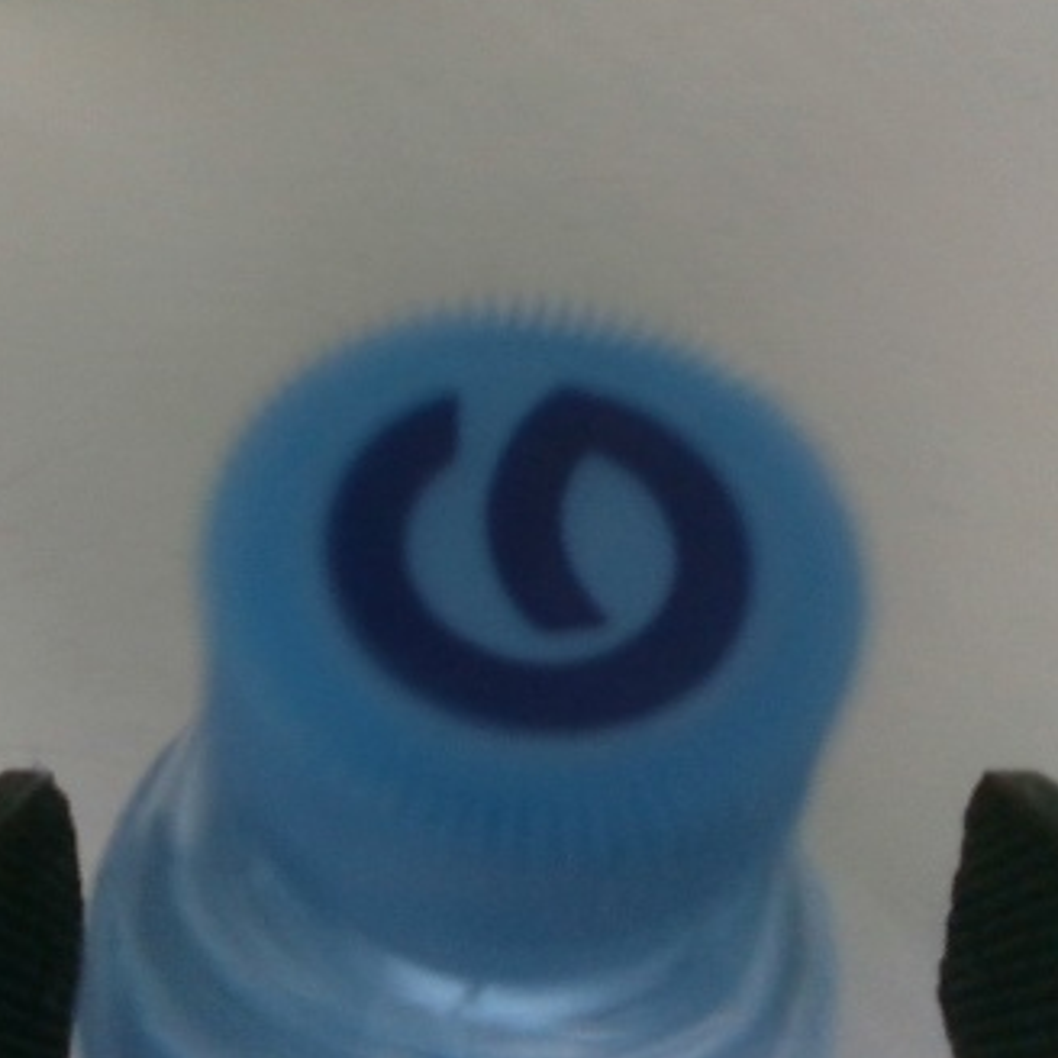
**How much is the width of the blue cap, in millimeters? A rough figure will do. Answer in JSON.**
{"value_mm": 115}

